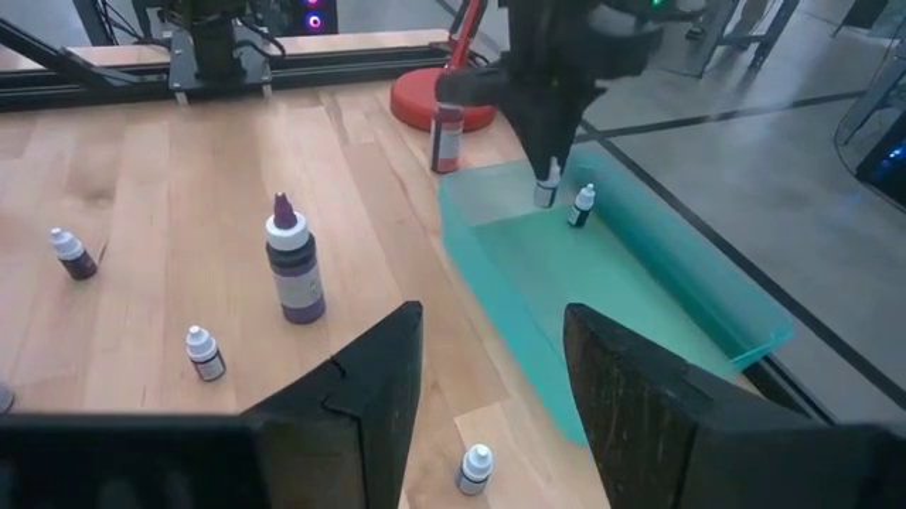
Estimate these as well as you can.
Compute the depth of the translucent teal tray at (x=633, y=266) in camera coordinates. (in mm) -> It's about 454mm away.
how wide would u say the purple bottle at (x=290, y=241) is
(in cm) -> 3.1cm wide.
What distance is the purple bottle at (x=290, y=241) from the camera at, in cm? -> 31.5cm, roughly.
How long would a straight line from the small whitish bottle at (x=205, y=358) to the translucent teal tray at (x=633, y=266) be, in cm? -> It comes to 37.9cm.
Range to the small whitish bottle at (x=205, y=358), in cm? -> The camera is 31.5cm from the small whitish bottle at (x=205, y=358).
